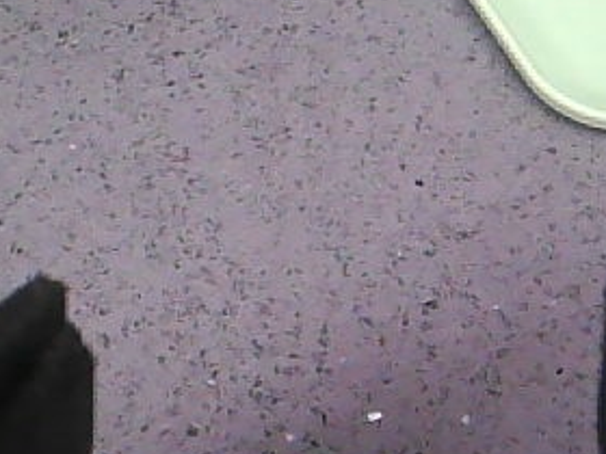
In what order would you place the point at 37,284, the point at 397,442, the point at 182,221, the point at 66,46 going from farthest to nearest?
the point at 66,46, the point at 182,221, the point at 397,442, the point at 37,284

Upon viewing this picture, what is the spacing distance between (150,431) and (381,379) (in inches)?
2.49

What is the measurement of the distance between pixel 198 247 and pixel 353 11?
0.307 feet

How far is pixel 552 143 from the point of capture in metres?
0.317

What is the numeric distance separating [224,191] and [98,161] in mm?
40

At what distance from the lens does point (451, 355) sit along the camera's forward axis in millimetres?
295

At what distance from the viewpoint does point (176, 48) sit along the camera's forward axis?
0.340 metres

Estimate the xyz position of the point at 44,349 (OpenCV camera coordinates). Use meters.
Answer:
(-0.024, 0.011, 0.103)

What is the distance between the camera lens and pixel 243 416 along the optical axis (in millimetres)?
292

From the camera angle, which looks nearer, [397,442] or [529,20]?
[397,442]

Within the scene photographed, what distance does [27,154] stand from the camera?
1.076 feet

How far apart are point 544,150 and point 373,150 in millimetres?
52

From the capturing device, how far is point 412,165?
318 mm

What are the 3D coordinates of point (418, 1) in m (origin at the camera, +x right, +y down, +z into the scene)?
(0.038, -0.074, 0.341)

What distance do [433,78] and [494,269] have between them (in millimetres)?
65

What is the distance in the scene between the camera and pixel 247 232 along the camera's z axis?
31.3 centimetres

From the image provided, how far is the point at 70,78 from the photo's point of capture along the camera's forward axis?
338mm

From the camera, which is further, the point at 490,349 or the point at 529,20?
the point at 529,20

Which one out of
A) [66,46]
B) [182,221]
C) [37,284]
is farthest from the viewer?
[66,46]

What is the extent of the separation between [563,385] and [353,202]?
0.259 feet

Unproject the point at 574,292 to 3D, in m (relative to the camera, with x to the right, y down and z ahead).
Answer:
(0.077, 0.019, 0.298)

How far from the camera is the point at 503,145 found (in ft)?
1.043

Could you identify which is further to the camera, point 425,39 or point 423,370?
point 425,39
